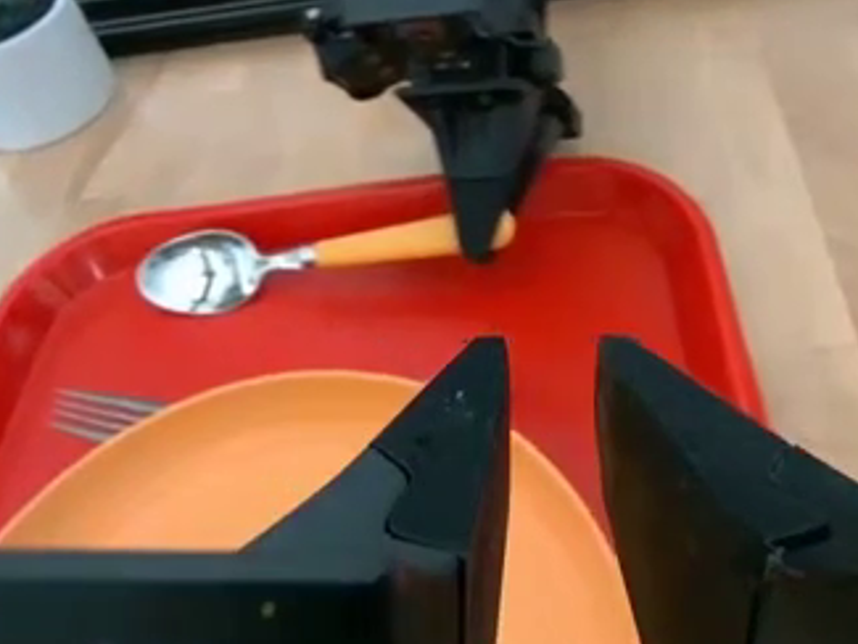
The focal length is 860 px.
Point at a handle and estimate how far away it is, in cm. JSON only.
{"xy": [423, 238], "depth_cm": 41.6}
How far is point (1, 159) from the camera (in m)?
0.557
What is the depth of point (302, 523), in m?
0.062
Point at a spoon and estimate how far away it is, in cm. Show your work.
Pixel: (207, 270)
Edge pixels: (138, 276), (409, 260)
Apparent span = √((409 − 138)² + (276 − 260)²) = 271 px
Real span ≈ 14.3 cm
Depth = focal length × real span ÷ apparent span = 860 × 14.3 ÷ 271 = 45.4 cm
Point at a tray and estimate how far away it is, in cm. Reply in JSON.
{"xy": [611, 267], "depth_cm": 40.3}
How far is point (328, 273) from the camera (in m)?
0.432
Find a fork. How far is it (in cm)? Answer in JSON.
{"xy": [93, 415], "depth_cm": 39.3}
